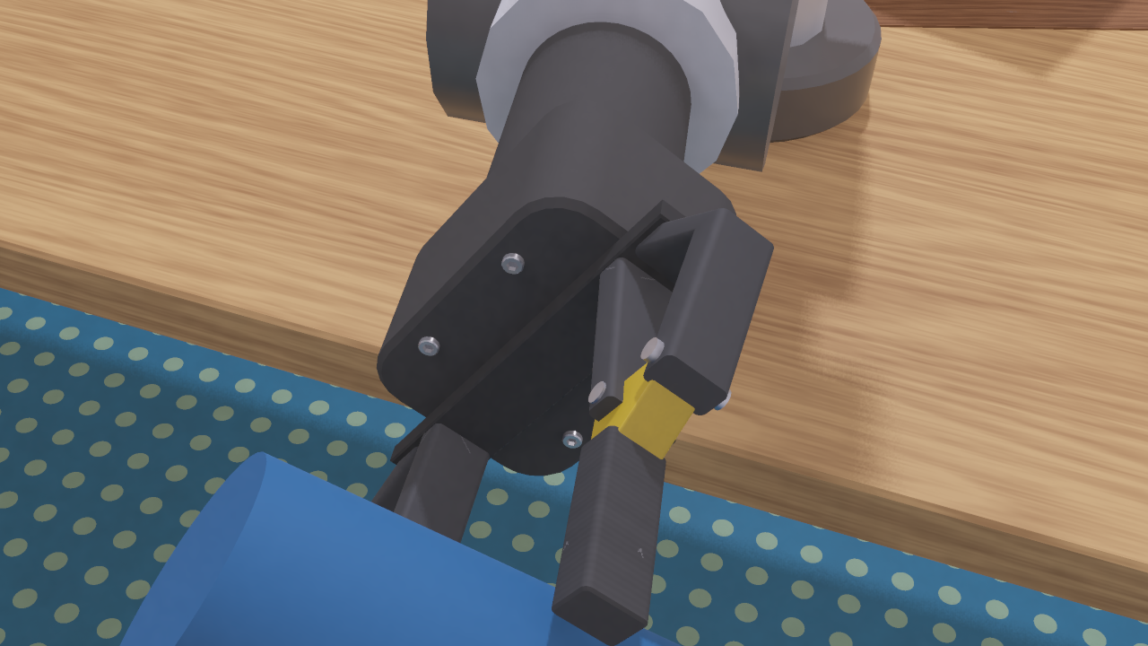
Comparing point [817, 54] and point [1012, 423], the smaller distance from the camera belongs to point [1012, 423].
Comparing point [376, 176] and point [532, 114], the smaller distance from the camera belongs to point [532, 114].
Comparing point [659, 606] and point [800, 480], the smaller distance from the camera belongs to point [800, 480].
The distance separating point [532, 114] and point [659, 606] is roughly 49.1 in.
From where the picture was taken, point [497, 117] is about 15.2 in away.
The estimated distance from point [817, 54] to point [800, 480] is 9.2 in.
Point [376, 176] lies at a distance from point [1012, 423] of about 11.3 in.
